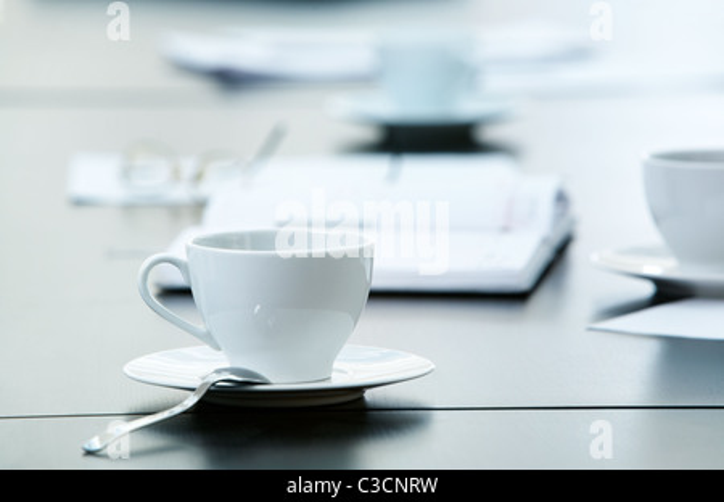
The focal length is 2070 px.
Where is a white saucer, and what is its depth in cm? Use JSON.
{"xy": [275, 395], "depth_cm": 95.3}
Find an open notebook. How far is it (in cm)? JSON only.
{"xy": [409, 216], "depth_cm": 133.3}
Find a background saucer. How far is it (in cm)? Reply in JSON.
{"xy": [415, 119], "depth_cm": 193.9}
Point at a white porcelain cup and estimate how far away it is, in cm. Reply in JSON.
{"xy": [272, 296], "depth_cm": 95.6}
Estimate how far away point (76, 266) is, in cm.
128.0
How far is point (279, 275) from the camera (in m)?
0.954
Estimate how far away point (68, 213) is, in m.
1.465
